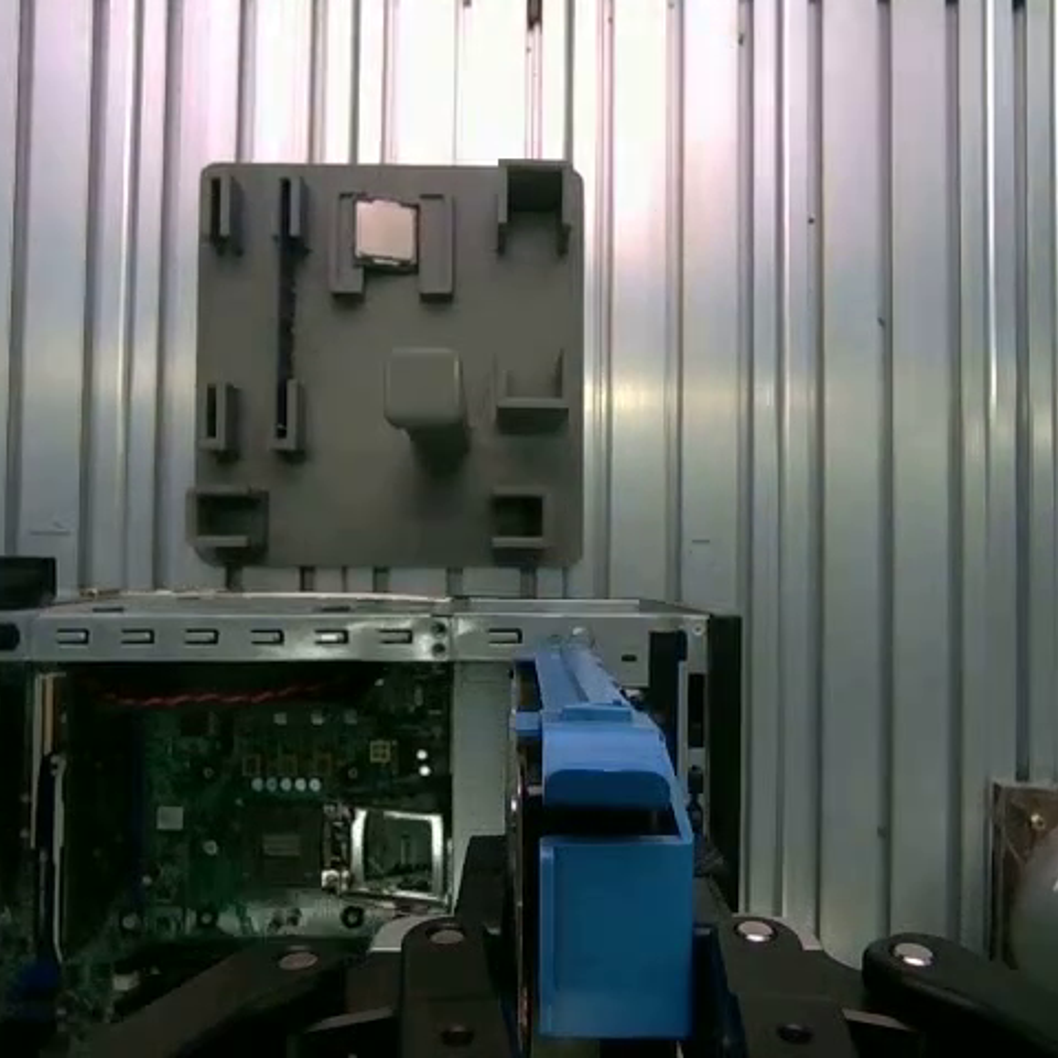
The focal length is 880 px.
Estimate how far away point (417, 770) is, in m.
0.453
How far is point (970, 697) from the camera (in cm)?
48.8
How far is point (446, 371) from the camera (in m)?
0.334
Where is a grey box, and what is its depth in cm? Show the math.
Position in the image: (389, 331)
Edges: (386, 166), (386, 565)
Size in pixels = 565 − 166 = 399 px
Actual size ≈ 21.7 cm
Depth = focal length × actual size / size in pixels = 880 × 21.7 / 399 = 47.9 cm
